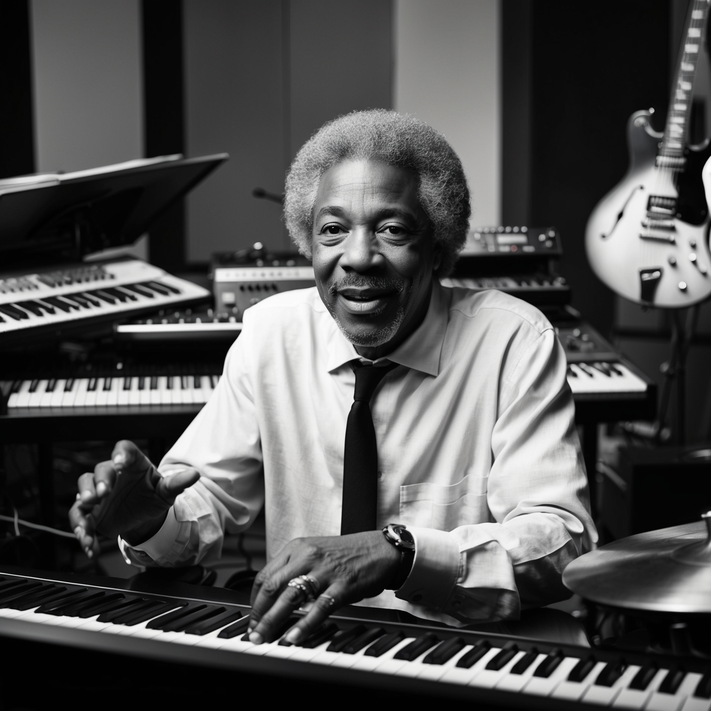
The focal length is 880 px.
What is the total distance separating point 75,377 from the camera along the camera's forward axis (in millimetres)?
2346

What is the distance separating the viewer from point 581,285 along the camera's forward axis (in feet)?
15.9

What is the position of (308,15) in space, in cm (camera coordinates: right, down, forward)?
(-31, -222, 577)

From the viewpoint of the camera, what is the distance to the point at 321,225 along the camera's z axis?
1.53 meters

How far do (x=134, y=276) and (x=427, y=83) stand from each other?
318 cm

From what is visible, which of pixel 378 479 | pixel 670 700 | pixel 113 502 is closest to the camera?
pixel 670 700

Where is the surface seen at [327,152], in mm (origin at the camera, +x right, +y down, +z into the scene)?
(-48, -356, 1545)

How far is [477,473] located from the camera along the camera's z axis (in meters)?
1.57

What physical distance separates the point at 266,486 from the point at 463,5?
439 cm

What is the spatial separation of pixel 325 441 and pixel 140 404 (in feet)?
2.47

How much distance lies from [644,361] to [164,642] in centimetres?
431

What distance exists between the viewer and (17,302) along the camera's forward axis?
2.36 meters

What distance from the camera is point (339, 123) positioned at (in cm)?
158

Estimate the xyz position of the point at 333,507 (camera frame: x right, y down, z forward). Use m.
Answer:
(-0.04, 0.28, 1.63)

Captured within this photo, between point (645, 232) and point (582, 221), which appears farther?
point (582, 221)

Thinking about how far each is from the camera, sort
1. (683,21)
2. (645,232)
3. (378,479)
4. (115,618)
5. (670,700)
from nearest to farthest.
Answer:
(670,700) < (115,618) < (378,479) < (645,232) < (683,21)

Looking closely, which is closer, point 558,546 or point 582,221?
point 558,546

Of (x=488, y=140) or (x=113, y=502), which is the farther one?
(x=488, y=140)

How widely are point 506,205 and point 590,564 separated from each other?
432 cm

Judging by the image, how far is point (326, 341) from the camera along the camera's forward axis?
5.49ft

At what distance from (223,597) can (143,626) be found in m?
0.13

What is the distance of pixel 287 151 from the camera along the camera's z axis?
5945 millimetres

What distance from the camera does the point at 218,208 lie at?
5957 mm
